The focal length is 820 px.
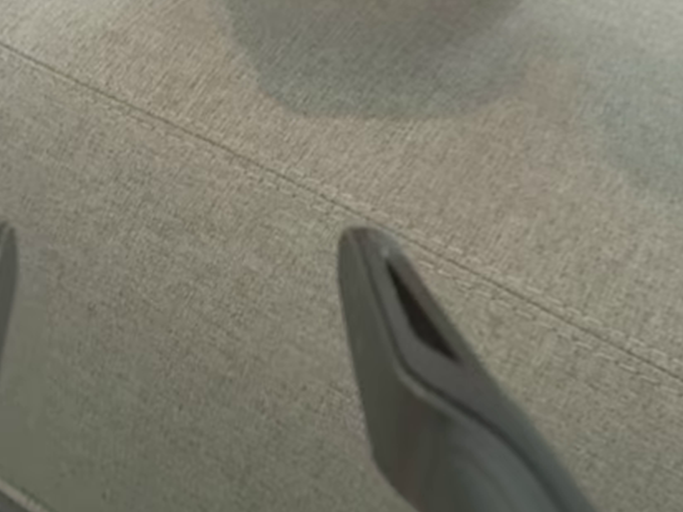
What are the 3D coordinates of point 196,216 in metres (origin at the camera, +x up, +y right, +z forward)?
(0.014, -0.050, 0.286)

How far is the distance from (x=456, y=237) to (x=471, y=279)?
0.048ft

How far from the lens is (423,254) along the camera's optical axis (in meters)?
0.282

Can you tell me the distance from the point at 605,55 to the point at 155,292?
21.7cm

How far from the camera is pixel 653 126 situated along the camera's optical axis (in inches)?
13.25

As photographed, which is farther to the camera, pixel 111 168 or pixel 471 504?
pixel 111 168

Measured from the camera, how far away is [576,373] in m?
0.276

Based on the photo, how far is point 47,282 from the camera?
0.993 ft

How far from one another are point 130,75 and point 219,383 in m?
0.121

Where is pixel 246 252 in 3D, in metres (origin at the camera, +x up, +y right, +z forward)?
(0.001, -0.032, 0.284)

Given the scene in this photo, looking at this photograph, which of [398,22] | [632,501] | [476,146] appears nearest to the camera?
[632,501]

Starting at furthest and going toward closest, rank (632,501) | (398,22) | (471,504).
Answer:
(398,22), (632,501), (471,504)

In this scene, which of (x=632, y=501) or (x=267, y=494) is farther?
(x=267, y=494)

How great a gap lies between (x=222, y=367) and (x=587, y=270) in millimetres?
125

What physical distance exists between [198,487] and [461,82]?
189 mm

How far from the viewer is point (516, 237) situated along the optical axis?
28.7cm

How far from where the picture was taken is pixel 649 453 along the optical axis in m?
0.273

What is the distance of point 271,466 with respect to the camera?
0.303 meters

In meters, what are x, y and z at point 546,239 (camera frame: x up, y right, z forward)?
(0.006, 0.066, 0.288)

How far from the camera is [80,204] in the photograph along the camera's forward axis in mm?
292

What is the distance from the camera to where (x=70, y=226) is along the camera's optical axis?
294mm

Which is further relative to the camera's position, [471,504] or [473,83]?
[473,83]

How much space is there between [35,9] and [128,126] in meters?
0.074
